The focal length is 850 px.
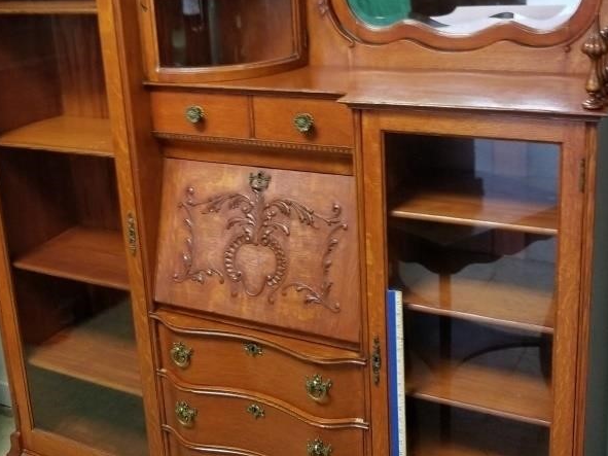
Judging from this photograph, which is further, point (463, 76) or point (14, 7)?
point (14, 7)

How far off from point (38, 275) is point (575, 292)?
52.5 inches

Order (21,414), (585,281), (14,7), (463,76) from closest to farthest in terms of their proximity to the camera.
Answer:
(585,281)
(463,76)
(14,7)
(21,414)

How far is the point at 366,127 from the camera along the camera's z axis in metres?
1.42

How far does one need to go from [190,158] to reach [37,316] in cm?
69

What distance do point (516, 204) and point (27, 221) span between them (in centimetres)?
125

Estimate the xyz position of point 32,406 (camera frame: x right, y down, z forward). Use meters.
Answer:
(-0.69, 0.45, 2.20)

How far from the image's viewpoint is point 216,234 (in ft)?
5.71

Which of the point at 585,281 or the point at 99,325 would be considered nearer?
the point at 585,281

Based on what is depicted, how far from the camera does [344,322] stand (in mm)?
1599

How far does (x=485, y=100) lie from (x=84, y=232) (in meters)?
1.19

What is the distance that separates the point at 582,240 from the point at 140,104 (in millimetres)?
906

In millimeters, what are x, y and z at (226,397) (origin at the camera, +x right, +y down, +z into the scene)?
(-161, 353, 1809)

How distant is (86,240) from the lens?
213 centimetres

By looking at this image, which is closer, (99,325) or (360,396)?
(360,396)

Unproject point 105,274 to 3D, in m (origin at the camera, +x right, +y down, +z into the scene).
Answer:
(-0.46, 0.11, 2.00)

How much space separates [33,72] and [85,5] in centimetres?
33

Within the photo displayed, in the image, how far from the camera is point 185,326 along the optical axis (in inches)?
70.7

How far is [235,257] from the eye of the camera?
1718 mm

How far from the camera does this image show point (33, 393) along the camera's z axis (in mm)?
2185

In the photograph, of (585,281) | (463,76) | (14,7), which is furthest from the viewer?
(14,7)

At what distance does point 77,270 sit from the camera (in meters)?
2.03

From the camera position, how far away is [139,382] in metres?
2.00
